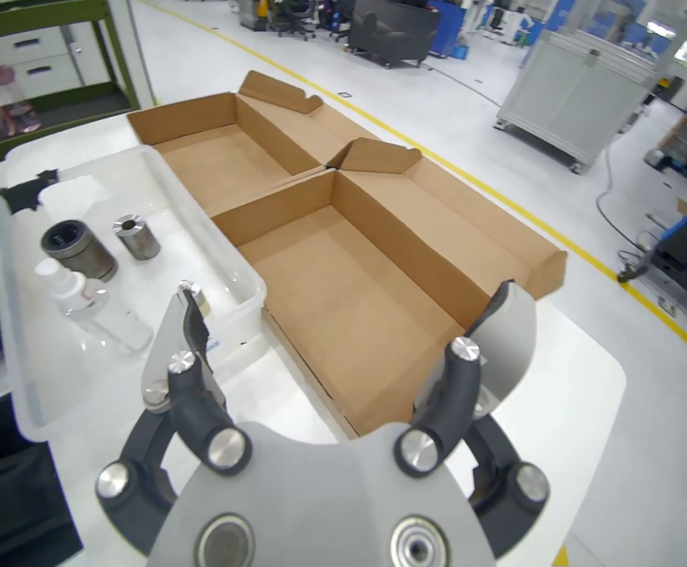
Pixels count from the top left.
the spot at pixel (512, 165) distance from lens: 209.1 centimeters
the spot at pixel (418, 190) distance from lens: 50.6 centimeters
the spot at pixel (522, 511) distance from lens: 5.8 centimeters
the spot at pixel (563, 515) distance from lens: 24.0 centimeters
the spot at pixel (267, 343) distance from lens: 31.0 centimeters
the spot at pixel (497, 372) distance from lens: 8.4 centimeters
